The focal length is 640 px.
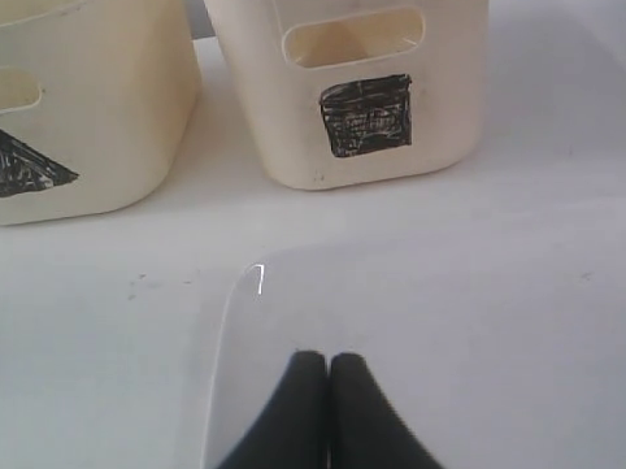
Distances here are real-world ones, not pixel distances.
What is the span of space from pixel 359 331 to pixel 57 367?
176 millimetres

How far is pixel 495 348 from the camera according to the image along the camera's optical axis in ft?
1.086

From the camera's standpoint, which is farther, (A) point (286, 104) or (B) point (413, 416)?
(A) point (286, 104)

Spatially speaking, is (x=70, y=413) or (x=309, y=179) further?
(x=309, y=179)

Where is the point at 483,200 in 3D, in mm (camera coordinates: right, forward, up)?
(115, 428, 23)

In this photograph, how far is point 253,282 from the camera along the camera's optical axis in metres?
0.393

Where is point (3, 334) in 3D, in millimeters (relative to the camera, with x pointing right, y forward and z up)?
(-194, 408, -63)

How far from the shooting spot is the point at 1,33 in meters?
0.372

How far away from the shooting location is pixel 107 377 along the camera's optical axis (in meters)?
0.364

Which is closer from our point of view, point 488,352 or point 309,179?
point 488,352

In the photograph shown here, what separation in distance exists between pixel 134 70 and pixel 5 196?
0.136 metres

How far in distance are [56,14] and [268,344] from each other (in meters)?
0.226

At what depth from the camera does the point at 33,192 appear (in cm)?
47.2

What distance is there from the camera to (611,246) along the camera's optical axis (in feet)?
1.220

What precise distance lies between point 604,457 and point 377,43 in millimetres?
407

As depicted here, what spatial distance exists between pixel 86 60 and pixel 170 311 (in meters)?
0.165

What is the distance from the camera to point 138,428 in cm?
33.4

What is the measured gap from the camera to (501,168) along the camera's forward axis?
1.486 ft

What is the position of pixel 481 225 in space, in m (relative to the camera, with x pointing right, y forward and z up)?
(0.105, 0.398, 0.006)

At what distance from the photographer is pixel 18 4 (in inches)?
22.70

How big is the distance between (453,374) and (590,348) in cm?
6.9
